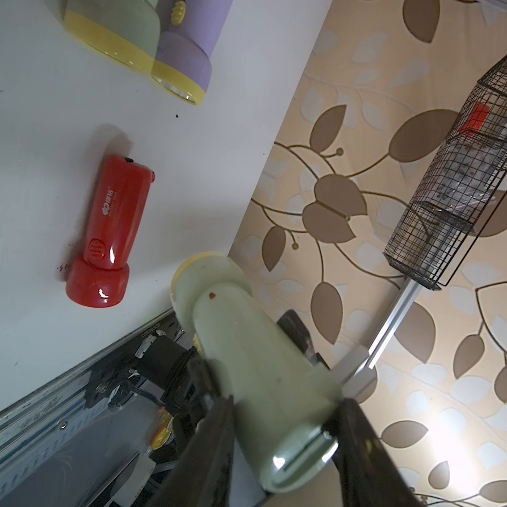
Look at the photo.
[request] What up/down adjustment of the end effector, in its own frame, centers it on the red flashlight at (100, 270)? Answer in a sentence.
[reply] Go 32 millimeters down.
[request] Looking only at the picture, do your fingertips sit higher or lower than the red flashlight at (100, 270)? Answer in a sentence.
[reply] In the picture, the fingertips appear lower than the red flashlight at (100, 270).
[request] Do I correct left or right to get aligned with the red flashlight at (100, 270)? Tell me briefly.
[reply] Easy: left.
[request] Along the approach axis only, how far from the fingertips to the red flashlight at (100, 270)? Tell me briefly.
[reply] 146 millimeters in the pointing direction.
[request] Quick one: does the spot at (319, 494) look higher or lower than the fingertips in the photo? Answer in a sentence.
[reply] In the photo, the spot at (319, 494) appears lower than the fingertips.
